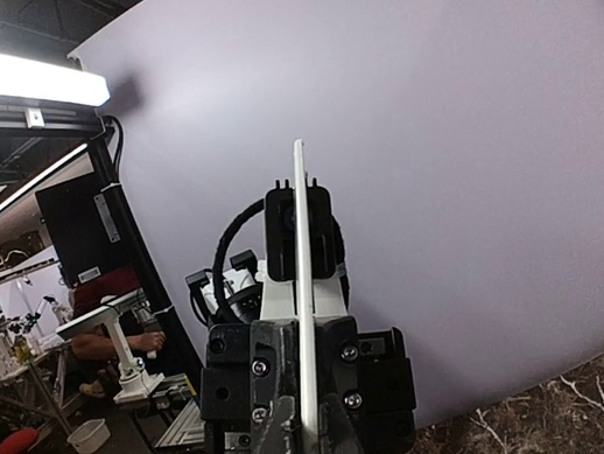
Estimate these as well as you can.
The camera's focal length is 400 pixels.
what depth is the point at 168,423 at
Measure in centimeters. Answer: 115.6
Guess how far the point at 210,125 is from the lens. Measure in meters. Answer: 0.659
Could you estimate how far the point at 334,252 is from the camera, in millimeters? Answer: 213
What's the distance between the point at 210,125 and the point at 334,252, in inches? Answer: 20.2
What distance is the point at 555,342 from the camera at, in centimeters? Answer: 60.8
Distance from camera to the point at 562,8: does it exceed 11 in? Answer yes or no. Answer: Yes.
